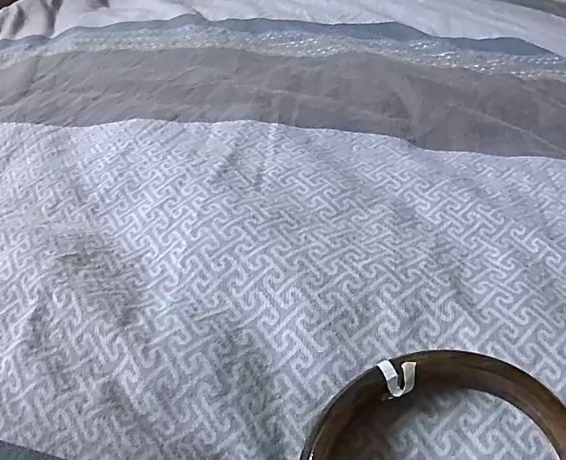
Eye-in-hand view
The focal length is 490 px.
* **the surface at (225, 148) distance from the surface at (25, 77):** 24 cm
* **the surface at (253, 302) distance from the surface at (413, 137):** 14 cm
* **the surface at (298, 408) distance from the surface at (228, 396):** 2 cm
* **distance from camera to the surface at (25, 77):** 35 cm
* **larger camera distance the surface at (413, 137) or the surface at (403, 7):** the surface at (403, 7)
